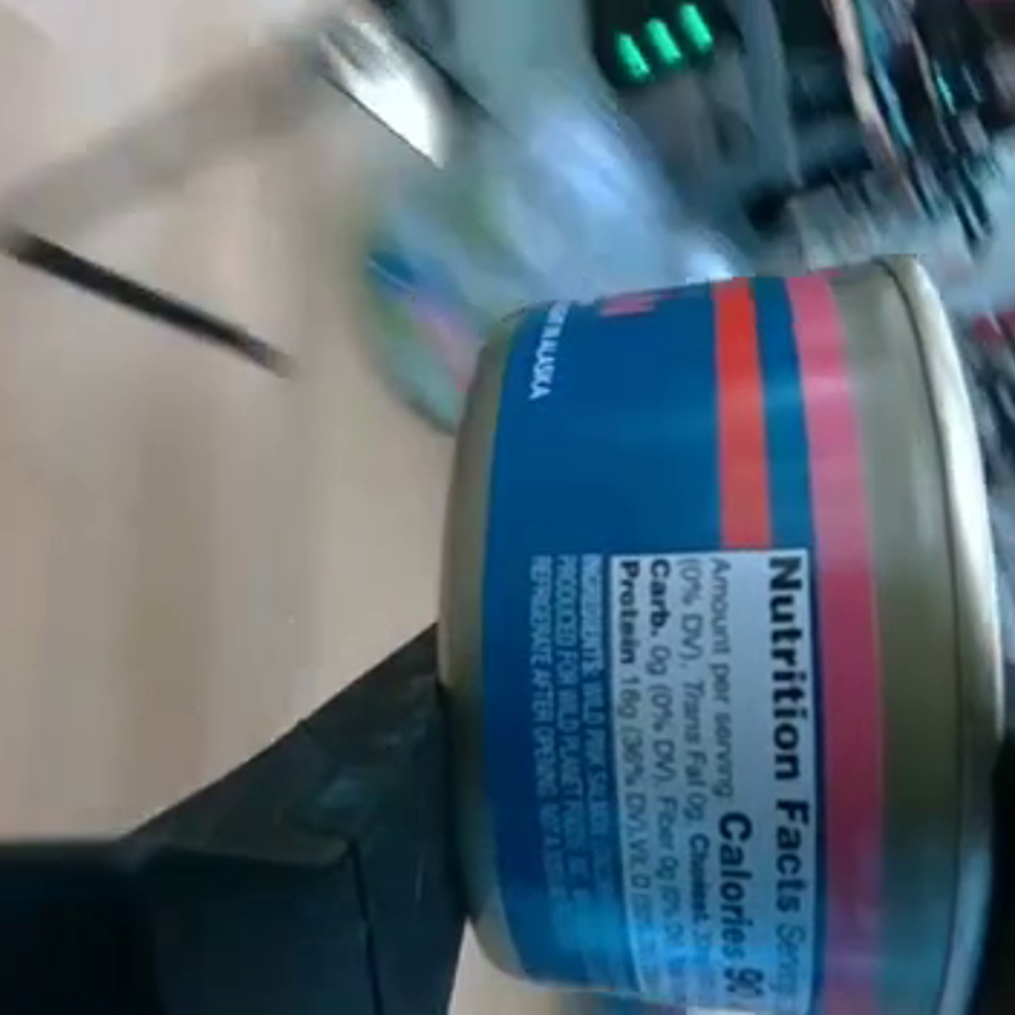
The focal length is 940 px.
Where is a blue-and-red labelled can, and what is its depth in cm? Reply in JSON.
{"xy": [730, 627], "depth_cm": 7.4}
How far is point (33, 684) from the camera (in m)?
0.30
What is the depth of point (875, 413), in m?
0.08
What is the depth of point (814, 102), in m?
3.09
